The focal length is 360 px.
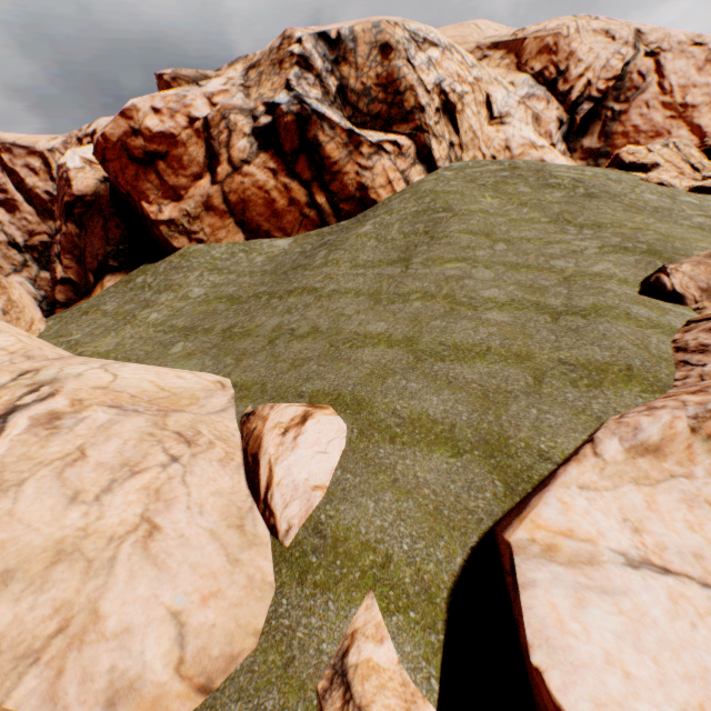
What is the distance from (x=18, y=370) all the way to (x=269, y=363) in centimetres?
665

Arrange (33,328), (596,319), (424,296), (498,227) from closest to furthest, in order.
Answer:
1. (596,319)
2. (424,296)
3. (498,227)
4. (33,328)

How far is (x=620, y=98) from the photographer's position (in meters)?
40.4

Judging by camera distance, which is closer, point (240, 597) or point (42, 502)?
point (240, 597)

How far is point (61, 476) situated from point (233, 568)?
3851 mm

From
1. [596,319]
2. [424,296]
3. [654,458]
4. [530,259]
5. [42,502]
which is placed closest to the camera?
[654,458]

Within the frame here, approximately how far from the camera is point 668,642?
353cm

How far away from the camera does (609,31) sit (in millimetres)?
37906

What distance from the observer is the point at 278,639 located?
15.6ft

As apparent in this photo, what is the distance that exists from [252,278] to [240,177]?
9565mm

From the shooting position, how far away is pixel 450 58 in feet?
95.9

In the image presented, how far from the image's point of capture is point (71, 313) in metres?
25.3

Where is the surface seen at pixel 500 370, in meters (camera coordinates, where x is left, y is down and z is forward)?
(-3.56, 0.37, 8.73)

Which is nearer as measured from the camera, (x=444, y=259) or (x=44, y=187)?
(x=444, y=259)

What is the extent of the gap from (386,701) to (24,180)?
58652mm

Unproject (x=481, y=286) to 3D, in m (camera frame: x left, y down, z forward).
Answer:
(-4.60, -2.53, 12.97)

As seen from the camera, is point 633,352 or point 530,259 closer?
point 633,352

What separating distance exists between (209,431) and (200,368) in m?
5.26

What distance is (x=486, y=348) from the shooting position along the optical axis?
380 inches

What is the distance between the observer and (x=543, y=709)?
370 cm

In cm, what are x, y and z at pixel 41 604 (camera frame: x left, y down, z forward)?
(436, 346, 494)

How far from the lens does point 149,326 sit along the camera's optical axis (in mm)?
19500

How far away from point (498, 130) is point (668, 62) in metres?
24.3
